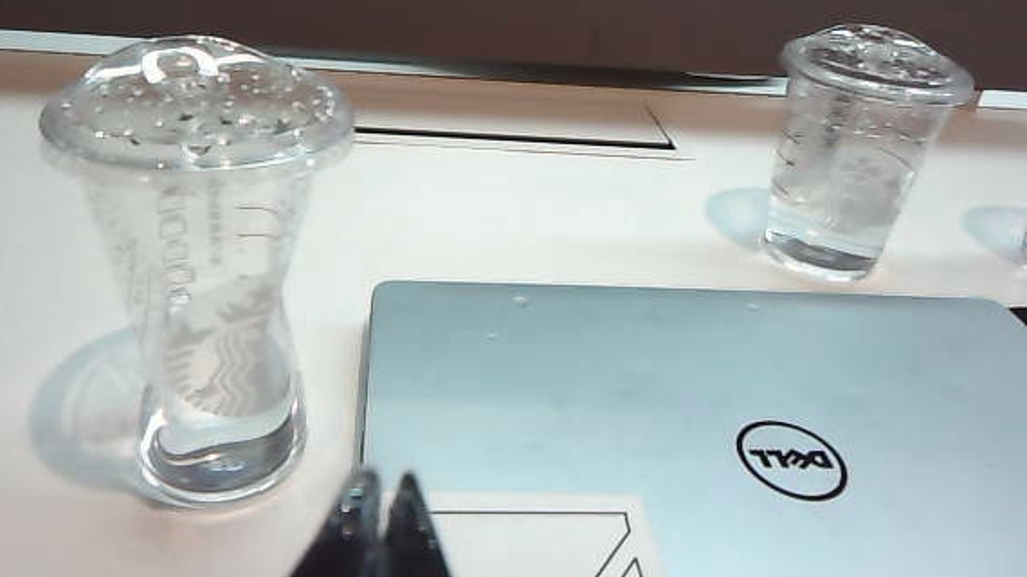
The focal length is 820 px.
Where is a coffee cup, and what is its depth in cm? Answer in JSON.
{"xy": [206, 278], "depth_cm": 24.3}
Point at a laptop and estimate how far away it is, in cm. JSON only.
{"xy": [687, 442], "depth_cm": 31.9}
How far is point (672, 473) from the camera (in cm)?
30.5
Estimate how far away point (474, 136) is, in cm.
63.0
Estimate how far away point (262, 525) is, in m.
0.293
